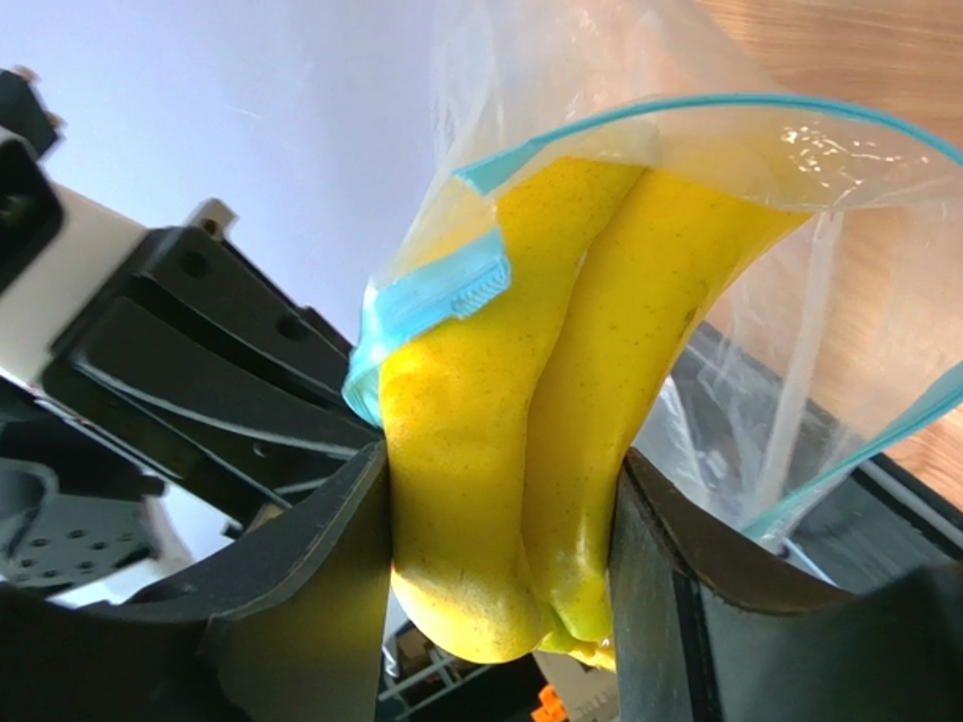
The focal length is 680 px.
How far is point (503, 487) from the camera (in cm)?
12.4
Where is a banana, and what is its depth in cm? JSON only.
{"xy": [461, 374], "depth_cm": 12.0}
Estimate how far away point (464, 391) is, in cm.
12.0
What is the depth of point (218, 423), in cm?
18.8
